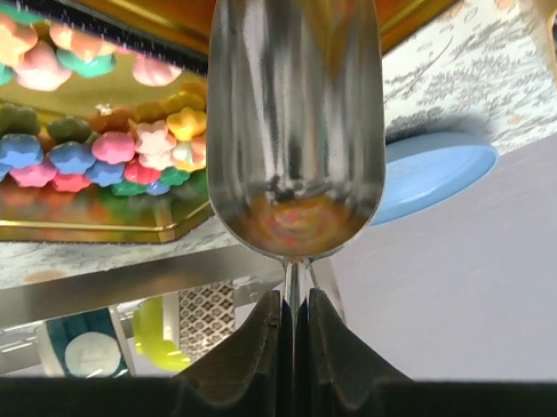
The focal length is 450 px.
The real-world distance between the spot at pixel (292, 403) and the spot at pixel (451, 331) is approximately 48.9 centimeters.
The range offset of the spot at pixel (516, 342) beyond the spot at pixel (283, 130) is 37.7 centimeters.
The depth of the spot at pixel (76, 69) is 19.5 centimeters.
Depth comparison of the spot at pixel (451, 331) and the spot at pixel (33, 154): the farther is the spot at pixel (451, 331).
